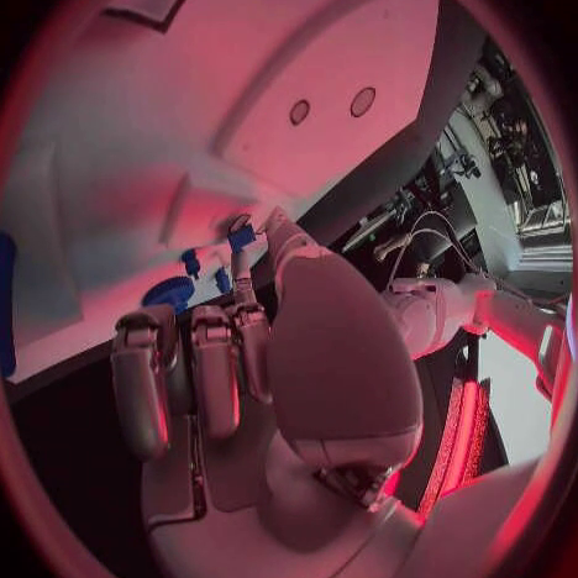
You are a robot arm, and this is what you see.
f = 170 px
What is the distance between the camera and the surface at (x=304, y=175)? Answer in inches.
5.1 in
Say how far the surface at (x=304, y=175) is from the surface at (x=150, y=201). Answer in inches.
4.6 in
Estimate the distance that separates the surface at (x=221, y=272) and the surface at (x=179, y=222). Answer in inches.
4.8 in
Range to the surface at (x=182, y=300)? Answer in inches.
6.5 in
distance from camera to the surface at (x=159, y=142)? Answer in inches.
1.8 in
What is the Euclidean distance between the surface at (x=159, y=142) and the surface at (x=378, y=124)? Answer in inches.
6.4 in
